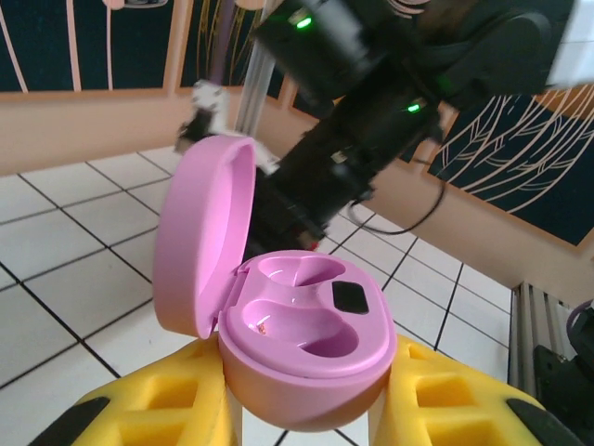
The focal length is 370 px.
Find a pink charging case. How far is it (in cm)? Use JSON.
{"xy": [303, 320], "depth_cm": 8.4}
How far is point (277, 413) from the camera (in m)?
0.07
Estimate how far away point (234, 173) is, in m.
0.10
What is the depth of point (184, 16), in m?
0.63
